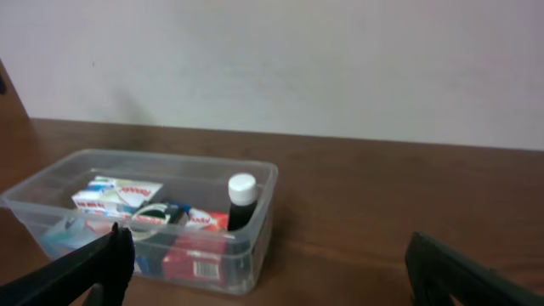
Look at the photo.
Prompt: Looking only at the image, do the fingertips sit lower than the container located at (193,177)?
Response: yes

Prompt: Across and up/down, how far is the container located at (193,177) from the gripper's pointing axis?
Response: 0.108 meters to the left / 0.121 meters down

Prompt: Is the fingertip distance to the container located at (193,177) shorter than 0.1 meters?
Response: no

